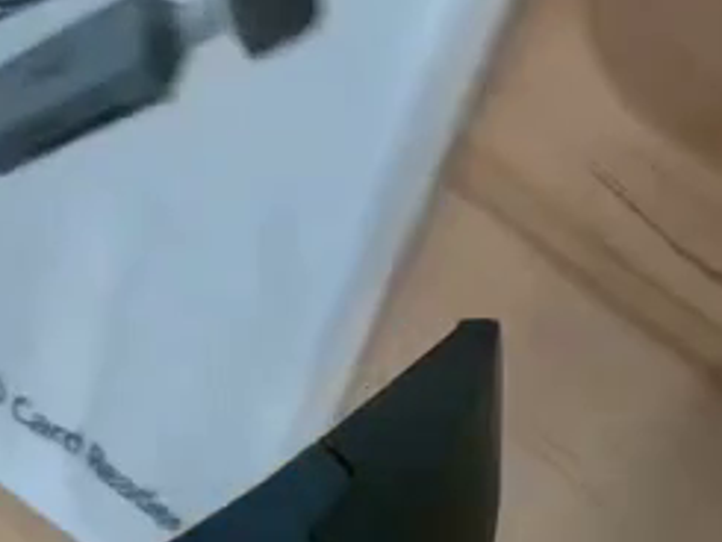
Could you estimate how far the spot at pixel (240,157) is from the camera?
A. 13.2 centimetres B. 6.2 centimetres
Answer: A
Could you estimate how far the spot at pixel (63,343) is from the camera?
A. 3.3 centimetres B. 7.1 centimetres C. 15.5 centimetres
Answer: C
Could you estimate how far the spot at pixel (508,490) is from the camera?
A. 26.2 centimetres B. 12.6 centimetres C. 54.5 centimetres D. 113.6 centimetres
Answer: B
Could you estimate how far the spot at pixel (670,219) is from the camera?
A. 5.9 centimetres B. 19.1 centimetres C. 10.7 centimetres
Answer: C
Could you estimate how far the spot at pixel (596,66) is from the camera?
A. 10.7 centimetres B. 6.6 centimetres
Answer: A
